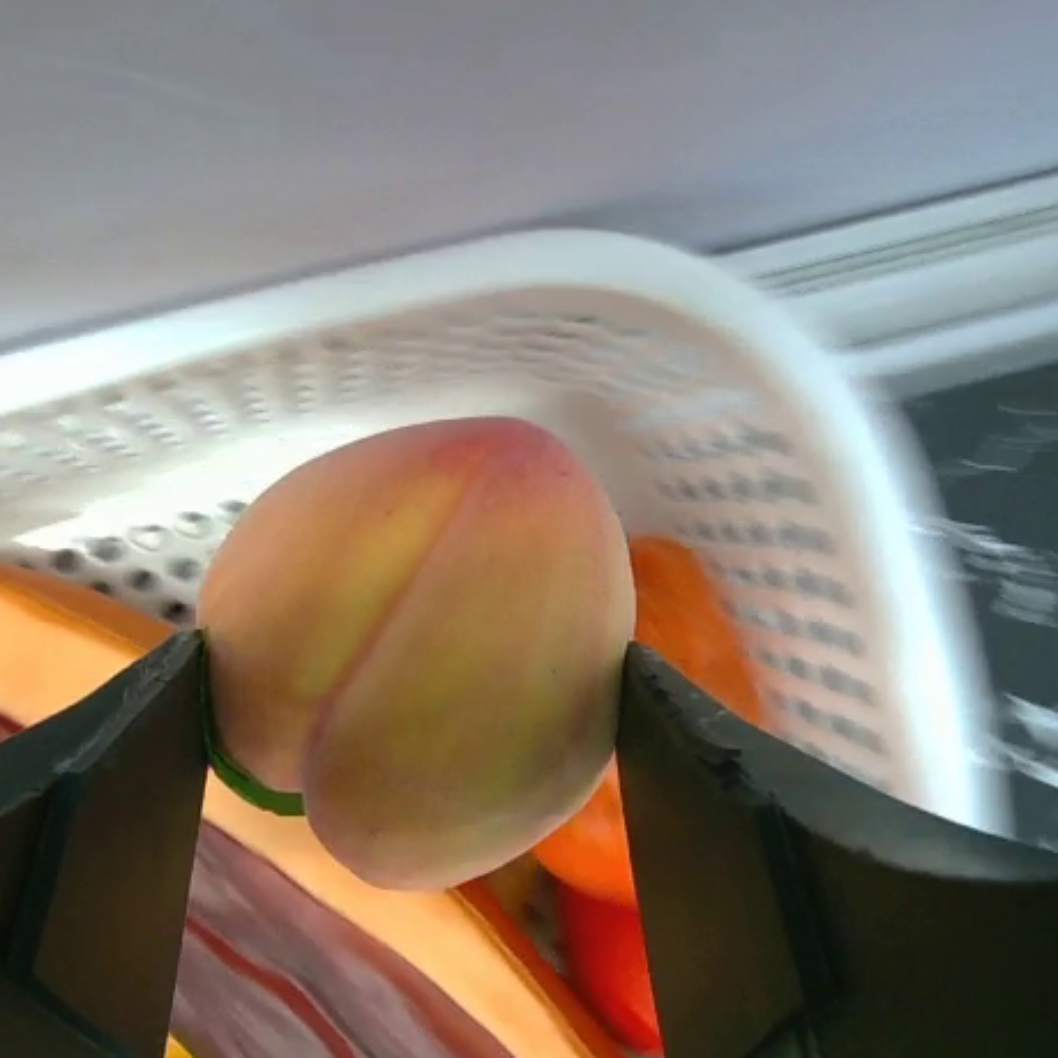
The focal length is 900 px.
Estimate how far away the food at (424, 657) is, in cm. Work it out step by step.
Real size ≈ 6.6 cm
Edges: (386, 435), (463, 878)
Size in the image = √((463 − 386)² + (878 − 435)²) = 450 px
Distance from the camera = focal length × real size / size in the image = 900 × 6.6 / 450 = 13.2 cm
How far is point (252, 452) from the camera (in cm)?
23.3
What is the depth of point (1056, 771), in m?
0.279
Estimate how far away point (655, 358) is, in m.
0.186
